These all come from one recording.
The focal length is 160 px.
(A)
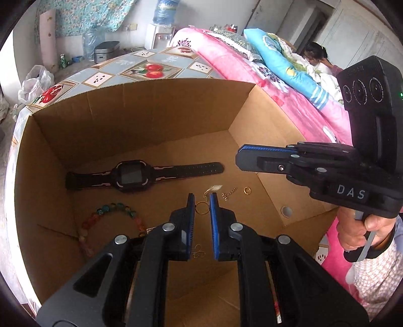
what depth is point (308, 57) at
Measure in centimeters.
About 93 centimeters.
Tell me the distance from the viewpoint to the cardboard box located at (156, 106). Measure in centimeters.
The camera is 17 centimeters from the cardboard box located at (156, 106).
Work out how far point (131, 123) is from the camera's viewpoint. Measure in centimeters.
17 centimeters, roughly.
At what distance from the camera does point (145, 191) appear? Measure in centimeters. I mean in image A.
Its depth is about 19 centimeters.
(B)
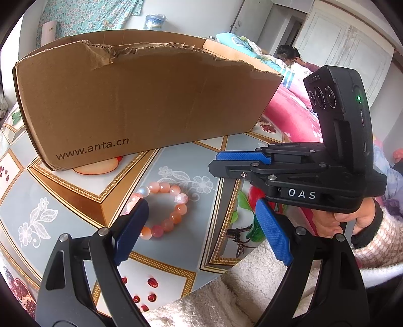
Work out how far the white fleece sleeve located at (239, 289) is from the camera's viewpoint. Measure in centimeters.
13 centimeters, roughly.
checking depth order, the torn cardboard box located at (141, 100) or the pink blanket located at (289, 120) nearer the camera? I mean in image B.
That's the torn cardboard box.
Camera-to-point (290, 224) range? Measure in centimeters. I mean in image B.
It's about 7 centimeters away.
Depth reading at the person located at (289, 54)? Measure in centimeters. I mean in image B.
Depth: 109 centimeters.
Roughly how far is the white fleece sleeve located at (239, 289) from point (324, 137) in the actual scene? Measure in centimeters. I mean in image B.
roughly 19 centimeters
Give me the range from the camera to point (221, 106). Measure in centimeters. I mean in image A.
The camera is 22 centimeters from point (221, 106).
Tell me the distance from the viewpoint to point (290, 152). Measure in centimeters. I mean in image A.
The camera is 11 centimeters from point (290, 152).
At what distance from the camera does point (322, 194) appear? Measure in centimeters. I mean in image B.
Point (322, 194) sits about 8 centimeters away.
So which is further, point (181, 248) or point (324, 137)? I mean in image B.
My answer is point (324, 137).
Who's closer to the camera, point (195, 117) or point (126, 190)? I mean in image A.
Closer: point (126, 190)
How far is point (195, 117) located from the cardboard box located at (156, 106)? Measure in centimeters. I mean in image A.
It comes to 7 centimeters.
